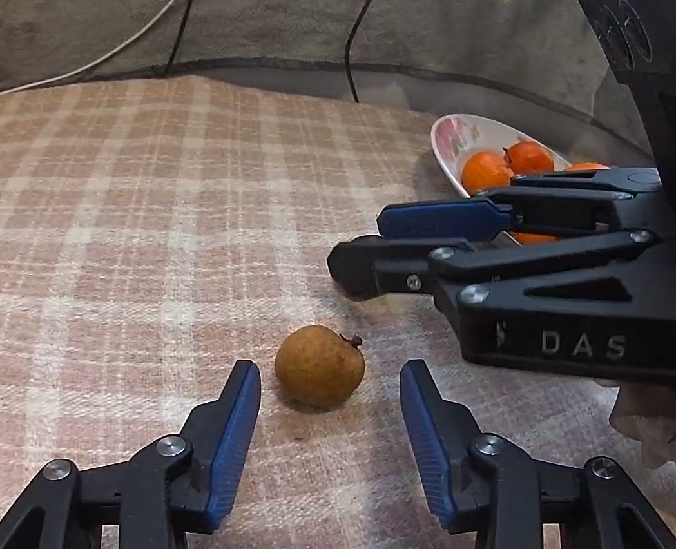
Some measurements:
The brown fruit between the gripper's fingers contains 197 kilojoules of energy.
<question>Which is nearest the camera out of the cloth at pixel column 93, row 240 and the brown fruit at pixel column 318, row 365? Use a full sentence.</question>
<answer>Between the brown fruit at pixel column 318, row 365 and the cloth at pixel column 93, row 240, the nearer to the camera turns out to be the brown fruit.</answer>
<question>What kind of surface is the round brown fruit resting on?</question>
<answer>A plaid cloth</answer>
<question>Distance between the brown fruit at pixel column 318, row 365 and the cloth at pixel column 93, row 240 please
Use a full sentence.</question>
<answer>From the brown fruit at pixel column 318, row 365 to the cloth at pixel column 93, row 240 it is 4.4 in.</answer>
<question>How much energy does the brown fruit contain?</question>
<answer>The brown fruit contains 197 kilojoules of energy.</answer>
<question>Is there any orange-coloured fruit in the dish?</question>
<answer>Yes, there is.</answer>
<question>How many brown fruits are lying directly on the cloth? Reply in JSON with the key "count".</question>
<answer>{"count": 1}</answer>
